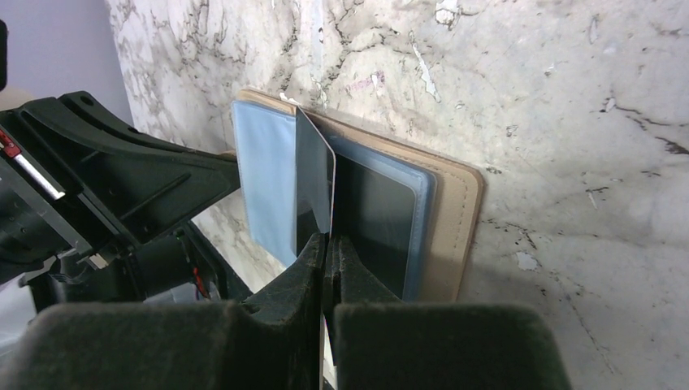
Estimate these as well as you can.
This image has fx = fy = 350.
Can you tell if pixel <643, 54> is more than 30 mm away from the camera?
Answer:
Yes.
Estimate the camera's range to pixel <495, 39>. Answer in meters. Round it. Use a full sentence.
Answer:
From where the picture was taken, pixel <495, 39> is about 0.09 m away.
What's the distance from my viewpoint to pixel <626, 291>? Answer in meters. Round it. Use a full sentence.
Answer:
The camera is separated from pixel <626, 291> by 0.08 m.
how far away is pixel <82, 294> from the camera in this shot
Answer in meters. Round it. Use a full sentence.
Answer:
In camera coordinates, pixel <82, 294> has a depth of 0.34 m.
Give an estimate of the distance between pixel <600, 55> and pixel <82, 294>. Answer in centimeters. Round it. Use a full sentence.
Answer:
From pixel <600, 55> to pixel <82, 294> it is 42 cm.
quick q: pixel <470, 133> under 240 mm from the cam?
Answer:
Yes.
